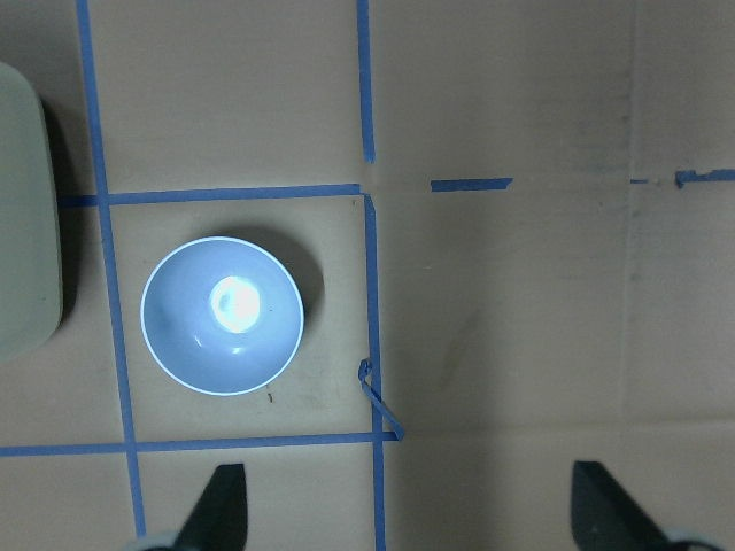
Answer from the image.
- I need the actual distance from the blue bowl near (221, 316) to the spot at pixel (319, 386), not the on-screen one. In cm, please. Just the number.
= 11.5
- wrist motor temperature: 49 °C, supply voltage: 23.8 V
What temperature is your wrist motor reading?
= 49 °C
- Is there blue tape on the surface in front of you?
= Yes, there is.
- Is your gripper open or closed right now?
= Your gripper is open.
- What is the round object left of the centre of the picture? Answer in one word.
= Bowl
- What's the length of the vector from the spot at pixel (453, 471) to the spot at pixel (408, 28) in cm? Just the number.
= 41.7
